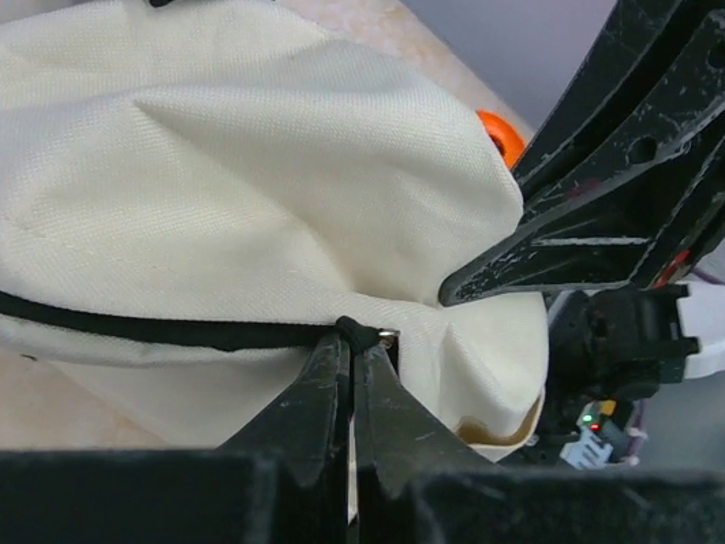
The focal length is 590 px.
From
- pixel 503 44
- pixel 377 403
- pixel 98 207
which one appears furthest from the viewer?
pixel 503 44

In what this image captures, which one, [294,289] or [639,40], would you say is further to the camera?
[639,40]

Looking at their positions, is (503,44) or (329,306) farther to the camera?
(503,44)

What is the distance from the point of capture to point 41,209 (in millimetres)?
128

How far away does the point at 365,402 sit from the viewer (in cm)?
9.7

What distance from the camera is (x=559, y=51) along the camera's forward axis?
716 mm

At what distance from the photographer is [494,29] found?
746 mm

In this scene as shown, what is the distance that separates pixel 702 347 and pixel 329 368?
1.378 ft

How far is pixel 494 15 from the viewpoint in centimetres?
73.6

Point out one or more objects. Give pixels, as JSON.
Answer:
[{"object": "thin black edging", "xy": [34, 315]}]

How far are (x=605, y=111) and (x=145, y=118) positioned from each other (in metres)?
0.14

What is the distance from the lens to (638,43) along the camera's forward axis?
188 millimetres

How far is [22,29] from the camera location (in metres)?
0.15

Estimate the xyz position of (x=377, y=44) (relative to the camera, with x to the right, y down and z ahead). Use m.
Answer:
(0.017, -0.261, 0.677)

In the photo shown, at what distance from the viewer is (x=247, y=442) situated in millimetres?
80

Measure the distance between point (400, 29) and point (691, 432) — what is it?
558 millimetres

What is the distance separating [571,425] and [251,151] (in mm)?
496

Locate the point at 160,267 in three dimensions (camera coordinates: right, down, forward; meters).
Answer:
(-0.049, -0.001, 0.142)
